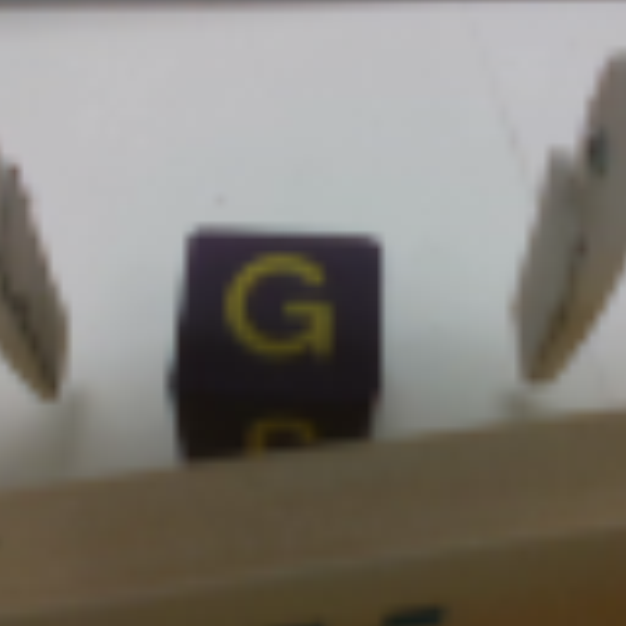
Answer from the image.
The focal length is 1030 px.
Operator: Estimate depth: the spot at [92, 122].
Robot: 225 mm.
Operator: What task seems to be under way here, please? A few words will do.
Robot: Picking up a lettered block
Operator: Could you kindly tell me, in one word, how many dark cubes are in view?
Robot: One
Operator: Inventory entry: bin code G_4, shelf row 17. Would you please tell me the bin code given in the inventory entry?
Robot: G_4
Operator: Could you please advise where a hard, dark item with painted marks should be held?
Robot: By its flat, opposite sides
